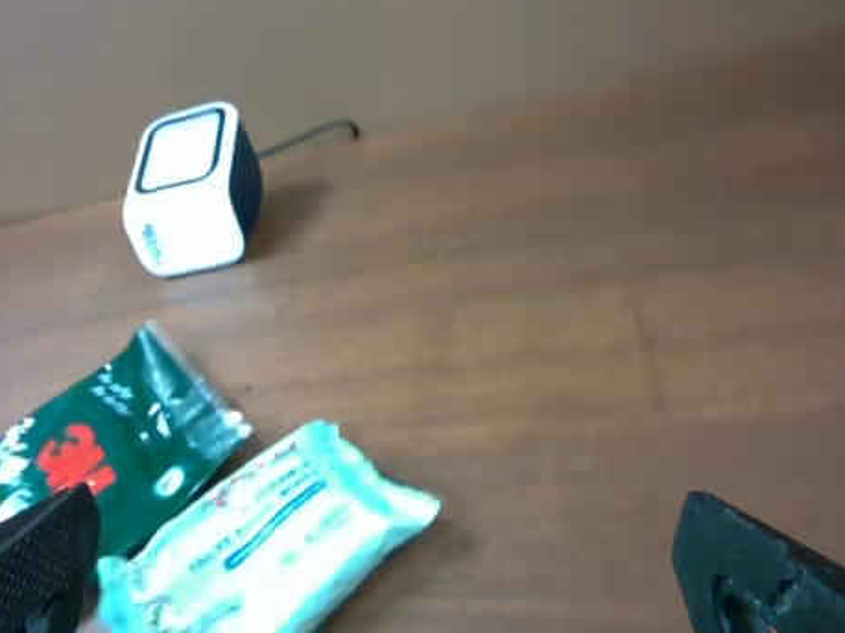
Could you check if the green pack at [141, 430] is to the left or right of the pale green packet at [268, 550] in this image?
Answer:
left
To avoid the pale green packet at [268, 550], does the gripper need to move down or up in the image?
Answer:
up
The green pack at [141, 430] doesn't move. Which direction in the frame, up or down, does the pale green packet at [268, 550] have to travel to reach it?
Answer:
up
